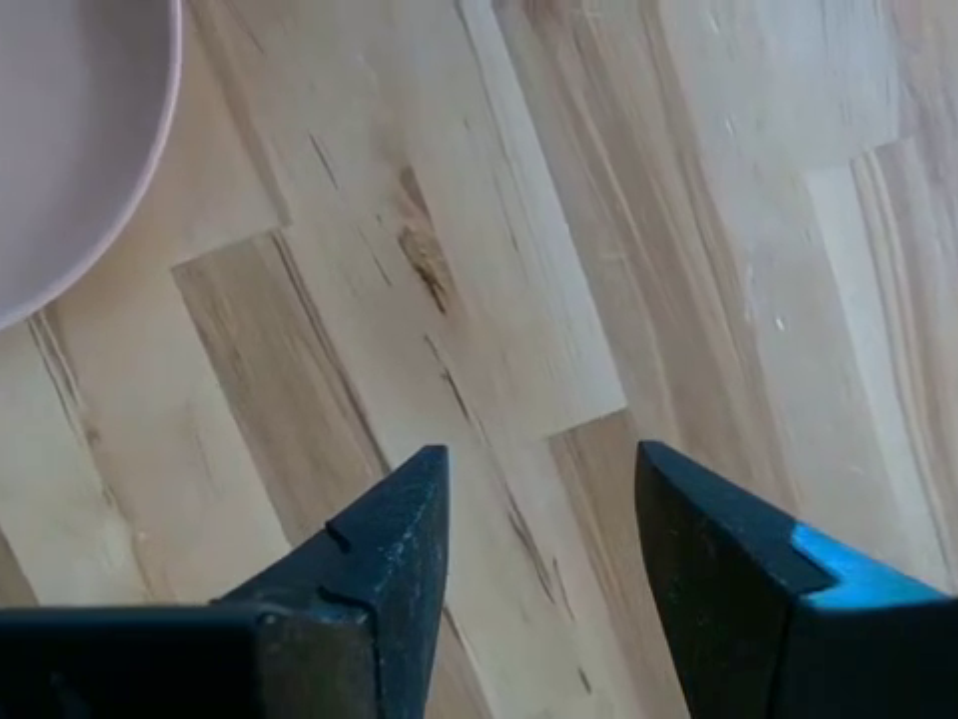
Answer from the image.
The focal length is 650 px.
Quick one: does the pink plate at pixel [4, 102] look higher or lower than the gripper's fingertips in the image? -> higher
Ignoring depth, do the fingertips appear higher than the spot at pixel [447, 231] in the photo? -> no
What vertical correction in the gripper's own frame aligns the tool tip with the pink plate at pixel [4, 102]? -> 0.061 meters up
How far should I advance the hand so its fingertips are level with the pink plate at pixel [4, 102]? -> 0.125 meters
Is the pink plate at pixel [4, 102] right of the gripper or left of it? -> left
